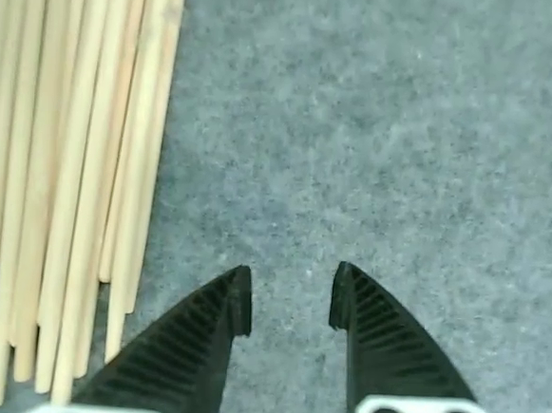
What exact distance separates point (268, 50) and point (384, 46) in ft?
0.137

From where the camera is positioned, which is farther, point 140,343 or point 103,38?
point 103,38

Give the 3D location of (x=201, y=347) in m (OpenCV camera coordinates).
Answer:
(-0.016, 0.031, 0.096)

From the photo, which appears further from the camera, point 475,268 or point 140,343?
point 475,268

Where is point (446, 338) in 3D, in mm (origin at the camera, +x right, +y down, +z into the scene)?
(63, 49, 159)

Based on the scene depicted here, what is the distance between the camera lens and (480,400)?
0.526 feet

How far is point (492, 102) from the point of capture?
15.5 cm

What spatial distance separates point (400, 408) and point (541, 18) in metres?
0.151

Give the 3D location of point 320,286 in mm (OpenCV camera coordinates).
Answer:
(16, 29, 157)

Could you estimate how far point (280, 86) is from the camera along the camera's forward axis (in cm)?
15.3

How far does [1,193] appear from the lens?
0.150 metres

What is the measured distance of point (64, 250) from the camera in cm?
15.2

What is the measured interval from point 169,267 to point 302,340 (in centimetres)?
5.5

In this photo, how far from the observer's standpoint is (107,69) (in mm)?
149

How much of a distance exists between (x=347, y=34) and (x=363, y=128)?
0.034 metres

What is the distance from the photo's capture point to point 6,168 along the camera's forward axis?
0.492 ft

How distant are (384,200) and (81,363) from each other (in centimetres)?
12.3

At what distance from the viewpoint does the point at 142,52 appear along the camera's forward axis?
14.9 centimetres

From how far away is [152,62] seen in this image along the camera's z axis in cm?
14.9

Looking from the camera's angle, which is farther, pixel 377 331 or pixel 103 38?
pixel 103 38

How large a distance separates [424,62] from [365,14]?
0.089 ft
